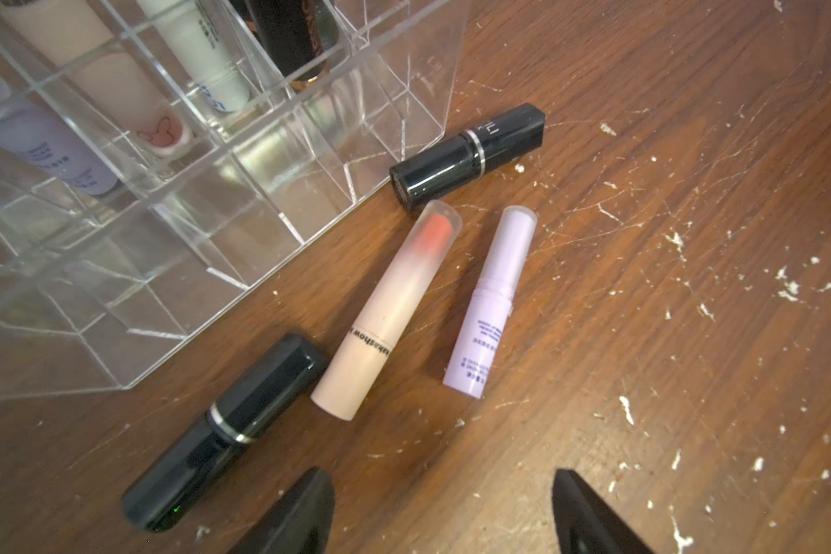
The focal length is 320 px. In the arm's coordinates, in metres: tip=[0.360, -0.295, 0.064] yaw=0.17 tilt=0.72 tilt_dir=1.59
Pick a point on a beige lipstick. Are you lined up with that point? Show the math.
Beige lipstick: at (386, 310)
Spot straight below the gripper: (425, 444)
Gap right in the picture ≈ -0.018 m
Gap up in the picture ≈ 0.051 m
Picture right, in the arm's axes = (cos(yaw), sin(yaw)) = (cos(0.17), sin(0.17)) = (0.986, 0.169)
Picture up, in the arm's axes = (-sin(yaw), cos(yaw)) = (-0.169, 0.986)
Move = gap right × picture right + gap up × picture up = -0.018 × (0.986, 0.169) + 0.051 × (-0.169, 0.986) = (-0.026, 0.047) m
Goal = tip + move = (0.360, -0.295) + (-0.026, 0.047) = (0.334, -0.248) m
Length of the move = √((-0.026)² + 0.047²) = 0.054 m
Lined up (within 0.02 m)? 0.054 ≥ 0.02, so no
